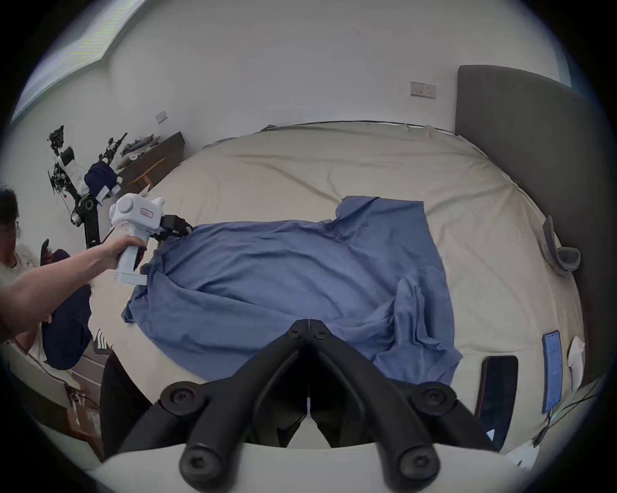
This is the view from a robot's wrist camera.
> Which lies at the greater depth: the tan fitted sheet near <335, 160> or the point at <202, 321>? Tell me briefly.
The farther one is the tan fitted sheet near <335, 160>.
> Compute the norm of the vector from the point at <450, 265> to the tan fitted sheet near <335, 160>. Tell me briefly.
I'd say 47.5 centimetres.
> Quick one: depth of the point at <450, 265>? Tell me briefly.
25.2 centimetres.
